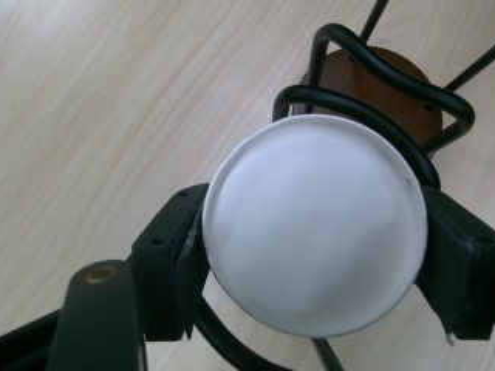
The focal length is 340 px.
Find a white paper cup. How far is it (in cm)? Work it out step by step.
Position in the image: (316, 209)
Opposite edges: (237, 147), (394, 303)
Span in pixels = √((394 − 237)² + (303 − 147)²) = 221 px
Actual span ≈ 5.3 cm
Depth = focal length × actual span ÷ span in pixels = 340 × 5.3 ÷ 221 = 8.2 cm
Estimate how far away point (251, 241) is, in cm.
8.1
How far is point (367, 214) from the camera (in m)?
0.080
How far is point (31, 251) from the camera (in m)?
0.224
